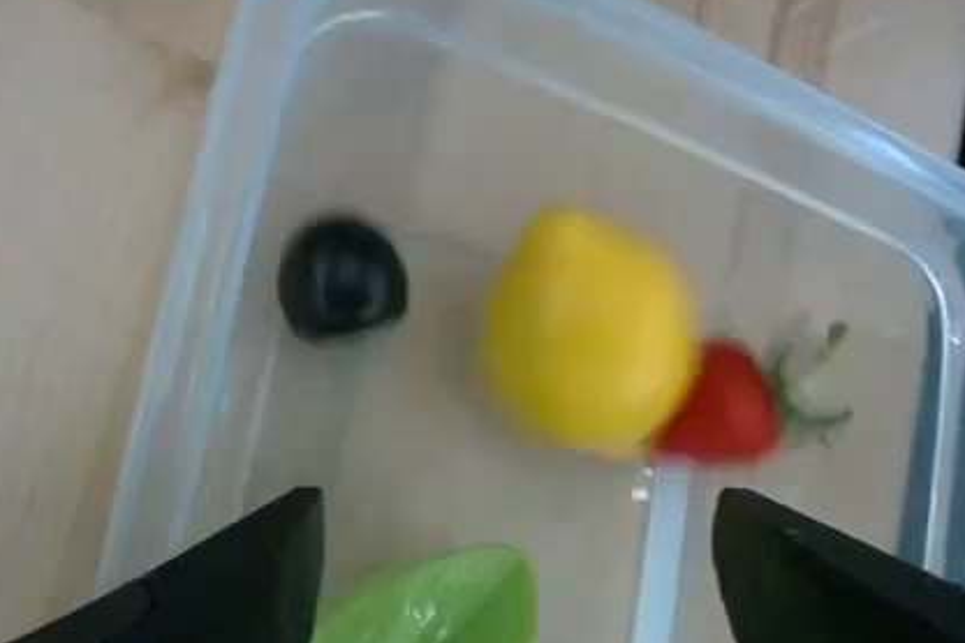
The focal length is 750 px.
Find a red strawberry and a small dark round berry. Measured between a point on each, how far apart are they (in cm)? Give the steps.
Red strawberry: pixel (727, 403), depth ≈ 17.6 cm
Small dark round berry: pixel (341, 278), depth ≈ 14.3 cm
Difference in the image plane ≈ 9.0 cm
Depth difference = 17.6 − 14.3 = 3.3 cm
Distance = √(difference in the image plane² + depth difference²) = √(9.0² + 3.3²) = 9.6 cm
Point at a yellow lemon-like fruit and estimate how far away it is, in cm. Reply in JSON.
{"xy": [586, 334], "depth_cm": 14.5}
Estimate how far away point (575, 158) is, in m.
0.192
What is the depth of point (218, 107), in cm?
15.5
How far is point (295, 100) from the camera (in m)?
0.162
